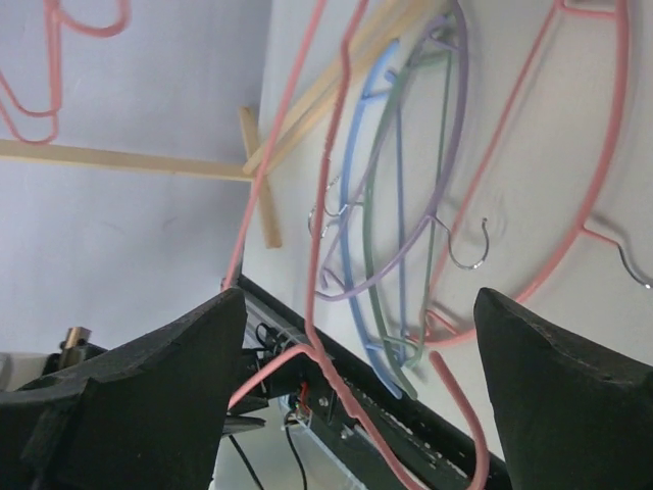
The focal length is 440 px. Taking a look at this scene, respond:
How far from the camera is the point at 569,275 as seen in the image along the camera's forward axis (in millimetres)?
358

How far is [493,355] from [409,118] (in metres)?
0.420

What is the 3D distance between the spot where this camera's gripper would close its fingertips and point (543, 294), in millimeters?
293

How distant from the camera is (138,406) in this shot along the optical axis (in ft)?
0.262

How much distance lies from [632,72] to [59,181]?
0.774 meters

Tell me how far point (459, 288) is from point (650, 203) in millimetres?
192

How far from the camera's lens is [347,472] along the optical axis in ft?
1.981

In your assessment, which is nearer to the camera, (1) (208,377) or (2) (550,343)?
(2) (550,343)

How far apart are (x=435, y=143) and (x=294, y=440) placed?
20.52 inches

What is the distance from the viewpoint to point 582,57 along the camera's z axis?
343 millimetres

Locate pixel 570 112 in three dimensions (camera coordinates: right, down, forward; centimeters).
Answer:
(20.6, -11.2, 35.3)

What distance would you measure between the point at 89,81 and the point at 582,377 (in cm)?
80.8

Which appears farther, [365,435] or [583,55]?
[365,435]

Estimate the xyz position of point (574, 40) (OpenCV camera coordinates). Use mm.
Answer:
(207, -171, 348)

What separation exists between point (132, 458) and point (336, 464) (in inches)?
24.29

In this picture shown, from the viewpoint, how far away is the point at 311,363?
65.8 centimetres

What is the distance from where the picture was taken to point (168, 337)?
10.2 cm

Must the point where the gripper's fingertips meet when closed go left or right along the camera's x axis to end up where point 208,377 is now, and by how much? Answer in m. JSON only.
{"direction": "left", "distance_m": 0.041}

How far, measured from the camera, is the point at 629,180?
31.8 cm

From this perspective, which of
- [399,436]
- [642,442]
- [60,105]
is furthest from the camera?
[60,105]

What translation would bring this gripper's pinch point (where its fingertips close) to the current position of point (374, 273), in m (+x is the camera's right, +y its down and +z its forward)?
(0.051, 0.019, 0.408)

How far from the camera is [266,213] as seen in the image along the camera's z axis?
756 millimetres

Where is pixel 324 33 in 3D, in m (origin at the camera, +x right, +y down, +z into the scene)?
(-0.001, -0.303, 0.630)

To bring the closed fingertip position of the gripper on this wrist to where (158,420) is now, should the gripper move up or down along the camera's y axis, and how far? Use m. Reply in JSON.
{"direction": "down", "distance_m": 0.017}

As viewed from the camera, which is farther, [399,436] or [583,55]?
[399,436]

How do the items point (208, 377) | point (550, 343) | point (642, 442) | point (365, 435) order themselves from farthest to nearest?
point (365, 435) → point (208, 377) → point (550, 343) → point (642, 442)

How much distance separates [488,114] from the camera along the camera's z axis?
0.418 meters
